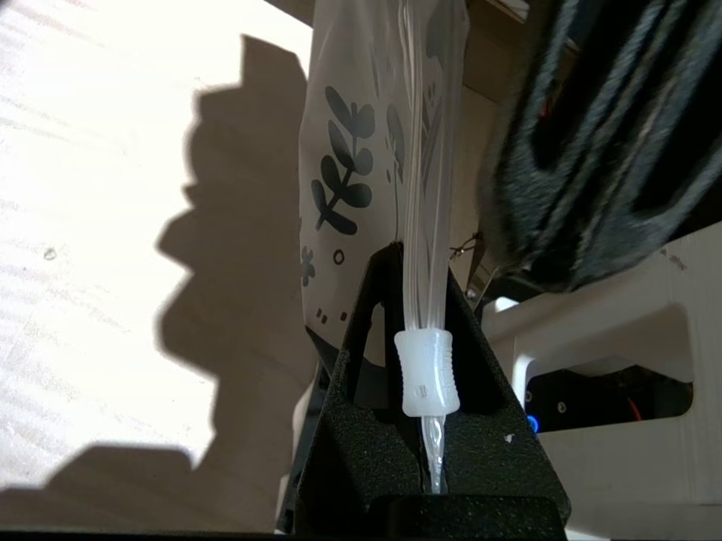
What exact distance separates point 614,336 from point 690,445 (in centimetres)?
9.2

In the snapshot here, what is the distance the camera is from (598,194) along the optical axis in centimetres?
6.4

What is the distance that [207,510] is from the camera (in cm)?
20.1

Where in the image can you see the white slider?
(429,374)

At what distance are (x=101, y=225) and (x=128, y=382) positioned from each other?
7.3 centimetres

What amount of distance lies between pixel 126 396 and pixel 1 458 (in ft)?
0.149

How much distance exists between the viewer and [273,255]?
25.6cm

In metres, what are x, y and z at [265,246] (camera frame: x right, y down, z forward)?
(-0.049, -0.013, 0.256)

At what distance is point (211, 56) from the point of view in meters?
0.282

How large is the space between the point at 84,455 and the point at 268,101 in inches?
8.08

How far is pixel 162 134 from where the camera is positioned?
252mm

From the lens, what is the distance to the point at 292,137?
0.288 m

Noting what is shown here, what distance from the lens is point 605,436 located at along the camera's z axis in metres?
0.282

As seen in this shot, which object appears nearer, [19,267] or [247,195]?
[19,267]

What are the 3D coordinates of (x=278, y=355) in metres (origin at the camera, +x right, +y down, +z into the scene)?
(-0.040, 0.041, 0.239)

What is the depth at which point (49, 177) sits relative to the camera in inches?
8.66

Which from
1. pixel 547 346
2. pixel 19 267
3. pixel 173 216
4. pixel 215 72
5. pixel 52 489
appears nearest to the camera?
pixel 52 489

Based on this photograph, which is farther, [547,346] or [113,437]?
[547,346]
